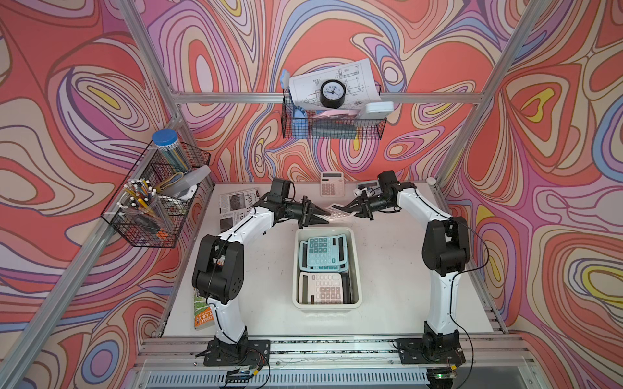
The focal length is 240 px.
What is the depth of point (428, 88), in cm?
91.5
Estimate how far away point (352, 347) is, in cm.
77.3
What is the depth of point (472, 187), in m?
0.999
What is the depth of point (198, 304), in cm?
80.1
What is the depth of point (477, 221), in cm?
97.7
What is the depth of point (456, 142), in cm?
107.5
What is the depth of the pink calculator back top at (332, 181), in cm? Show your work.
Edges: (320, 181), (344, 181)
True size ≈ 12.4 cm
Apparent size = 344 − 320 = 24 px
Distance from the camera = focal length × true size / apparent size = 240 × 12.4 / 24 = 124.0 cm
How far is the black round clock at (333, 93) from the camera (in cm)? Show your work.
Edges: (320, 93), (346, 93)
True size ≈ 8.6 cm
Apparent size = 346 − 320 = 26 px
Distance from the camera = focal length × true size / apparent size = 240 × 8.6 / 26 = 79.4 cm
